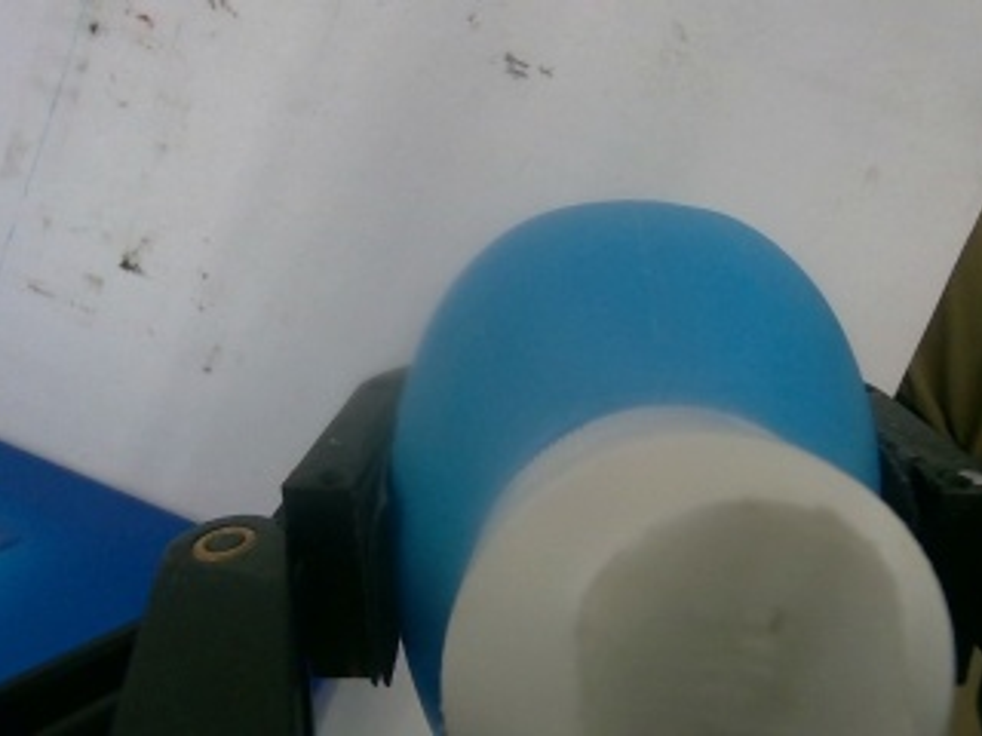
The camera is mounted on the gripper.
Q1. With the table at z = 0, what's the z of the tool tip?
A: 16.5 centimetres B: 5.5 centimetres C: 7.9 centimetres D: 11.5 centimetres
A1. D

